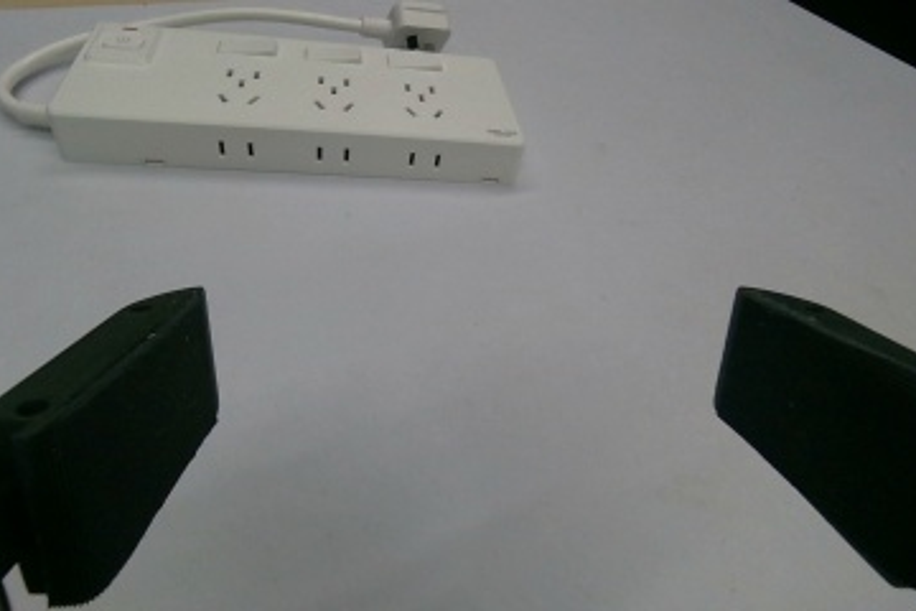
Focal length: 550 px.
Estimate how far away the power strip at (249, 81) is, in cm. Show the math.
Real size ~ 25.0 cm
Edges: (9, 68), (507, 95)
Apparent size = sqrt((507 - 9)**2 + (95 - 68)**2) = 499 px
Distance from the camera = focal length * real size / apparent size = 550 * 25.0 / 499 = 27.6 cm
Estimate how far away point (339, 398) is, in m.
0.190
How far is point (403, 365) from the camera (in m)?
0.202
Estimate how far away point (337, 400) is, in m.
0.189
